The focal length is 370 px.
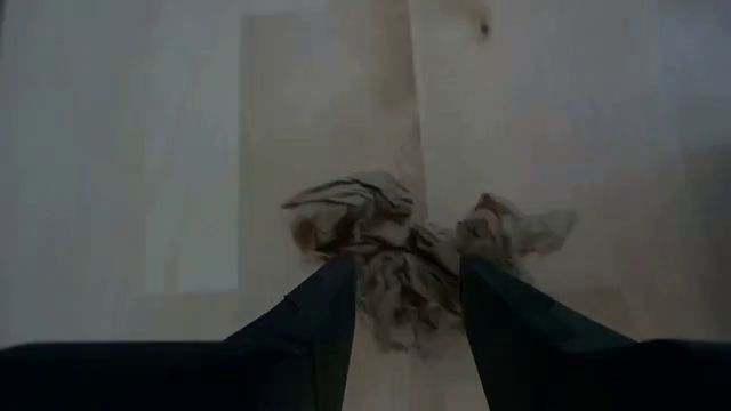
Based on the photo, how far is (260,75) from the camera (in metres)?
0.190

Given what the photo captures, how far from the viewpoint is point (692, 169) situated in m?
0.176

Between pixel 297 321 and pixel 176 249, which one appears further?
pixel 176 249

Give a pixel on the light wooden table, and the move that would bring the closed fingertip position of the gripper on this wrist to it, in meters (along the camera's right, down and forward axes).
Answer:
(150, 137), offset (-0.128, -0.053, 0.075)

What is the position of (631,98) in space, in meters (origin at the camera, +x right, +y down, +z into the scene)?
(0.130, -0.054, 0.183)

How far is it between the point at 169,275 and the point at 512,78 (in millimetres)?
196

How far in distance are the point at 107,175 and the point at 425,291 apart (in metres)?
0.168

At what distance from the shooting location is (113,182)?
0.180 meters

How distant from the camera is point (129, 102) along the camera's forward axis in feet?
0.616

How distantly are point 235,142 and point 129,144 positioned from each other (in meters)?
0.055

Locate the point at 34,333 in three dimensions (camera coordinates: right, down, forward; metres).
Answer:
(-0.160, 0.060, 0.166)

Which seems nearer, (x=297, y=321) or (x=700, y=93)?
(x=297, y=321)

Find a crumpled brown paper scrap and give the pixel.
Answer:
(400, 244)

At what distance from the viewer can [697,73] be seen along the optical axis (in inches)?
7.27

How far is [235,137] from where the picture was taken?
0.184 meters

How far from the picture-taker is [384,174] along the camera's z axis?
0.177 metres

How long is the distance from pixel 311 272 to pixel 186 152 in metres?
0.089

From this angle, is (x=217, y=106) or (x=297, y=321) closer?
(x=297, y=321)

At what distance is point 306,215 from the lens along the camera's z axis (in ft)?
0.572
